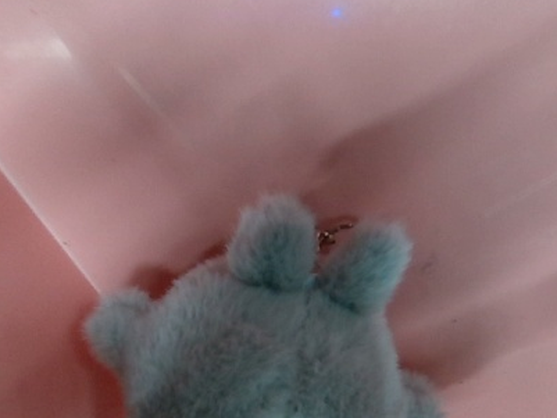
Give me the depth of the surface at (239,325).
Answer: about 14.3 centimetres
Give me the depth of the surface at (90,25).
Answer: about 16.3 centimetres
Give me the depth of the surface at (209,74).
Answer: about 16.4 centimetres
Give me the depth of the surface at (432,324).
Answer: about 18.9 centimetres
